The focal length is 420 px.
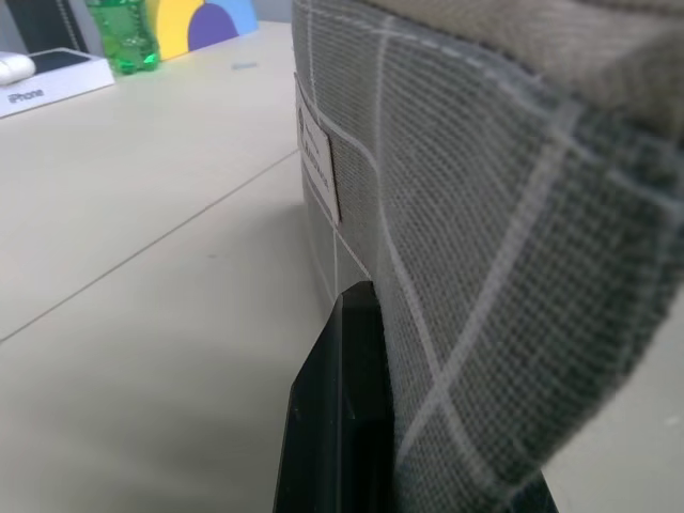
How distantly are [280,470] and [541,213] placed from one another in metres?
0.051

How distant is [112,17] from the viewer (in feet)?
1.452

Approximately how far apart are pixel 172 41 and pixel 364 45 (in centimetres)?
54.9

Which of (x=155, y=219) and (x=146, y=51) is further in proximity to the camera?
(x=146, y=51)

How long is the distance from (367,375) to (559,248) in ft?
0.109

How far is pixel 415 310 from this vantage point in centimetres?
5.8

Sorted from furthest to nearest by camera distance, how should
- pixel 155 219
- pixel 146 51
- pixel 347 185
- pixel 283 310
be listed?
pixel 146 51, pixel 155 219, pixel 283 310, pixel 347 185

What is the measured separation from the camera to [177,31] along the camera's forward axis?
520 mm

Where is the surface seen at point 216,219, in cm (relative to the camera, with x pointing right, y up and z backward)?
(-6.9, 2.1, -23.0)

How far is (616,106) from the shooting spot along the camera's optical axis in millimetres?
38

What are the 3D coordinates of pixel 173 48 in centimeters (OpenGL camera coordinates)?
(-21.1, 26.5, -52.3)

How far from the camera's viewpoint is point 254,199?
0.244 m

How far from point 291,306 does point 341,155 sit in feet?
0.287

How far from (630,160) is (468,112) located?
20 millimetres

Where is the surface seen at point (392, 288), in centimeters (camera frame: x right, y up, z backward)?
(0.8, -0.5, -6.5)

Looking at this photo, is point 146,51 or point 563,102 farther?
point 146,51

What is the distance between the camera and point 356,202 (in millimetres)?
97

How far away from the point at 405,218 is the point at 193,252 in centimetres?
16.8

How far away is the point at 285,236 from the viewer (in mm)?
212

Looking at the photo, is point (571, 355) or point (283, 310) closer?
point (571, 355)

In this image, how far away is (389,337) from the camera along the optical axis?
6.5 centimetres

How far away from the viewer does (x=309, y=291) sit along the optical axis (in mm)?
179

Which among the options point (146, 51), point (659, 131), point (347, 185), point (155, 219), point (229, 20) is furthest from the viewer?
point (229, 20)
